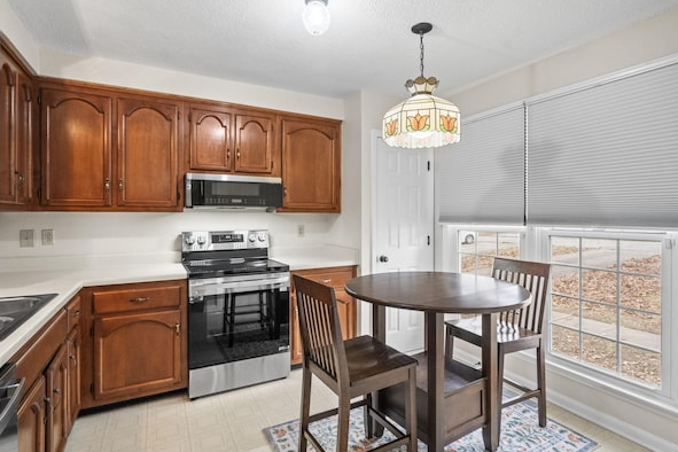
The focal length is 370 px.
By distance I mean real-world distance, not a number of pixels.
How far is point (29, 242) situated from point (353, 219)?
2.48 m

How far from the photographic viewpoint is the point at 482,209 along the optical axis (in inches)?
122

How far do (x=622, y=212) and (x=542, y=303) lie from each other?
702mm

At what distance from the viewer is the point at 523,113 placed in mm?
2754

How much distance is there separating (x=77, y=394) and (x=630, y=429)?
325 centimetres

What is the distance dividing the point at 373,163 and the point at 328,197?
535 mm

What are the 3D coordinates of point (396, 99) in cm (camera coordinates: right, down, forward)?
(54, -120, 350)

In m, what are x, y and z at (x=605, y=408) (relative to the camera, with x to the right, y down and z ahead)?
(1.63, 1.12, 2.30)

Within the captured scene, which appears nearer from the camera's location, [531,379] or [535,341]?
[535,341]

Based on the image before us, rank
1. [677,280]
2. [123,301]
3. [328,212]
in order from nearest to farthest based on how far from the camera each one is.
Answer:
[677,280] < [123,301] < [328,212]

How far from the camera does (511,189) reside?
285 centimetres

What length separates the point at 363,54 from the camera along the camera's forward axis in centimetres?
256

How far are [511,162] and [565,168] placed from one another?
429mm

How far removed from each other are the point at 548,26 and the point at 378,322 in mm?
2007

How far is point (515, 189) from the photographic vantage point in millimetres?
2814

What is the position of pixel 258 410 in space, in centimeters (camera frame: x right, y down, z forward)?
(-54, 123, 252)

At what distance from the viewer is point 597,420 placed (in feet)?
7.63

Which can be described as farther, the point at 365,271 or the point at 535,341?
the point at 365,271

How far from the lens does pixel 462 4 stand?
1938 mm

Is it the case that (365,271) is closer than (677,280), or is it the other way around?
(677,280)

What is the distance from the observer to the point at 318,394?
2760 millimetres

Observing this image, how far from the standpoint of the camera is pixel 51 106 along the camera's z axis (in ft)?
8.21

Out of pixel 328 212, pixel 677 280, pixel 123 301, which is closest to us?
pixel 677 280
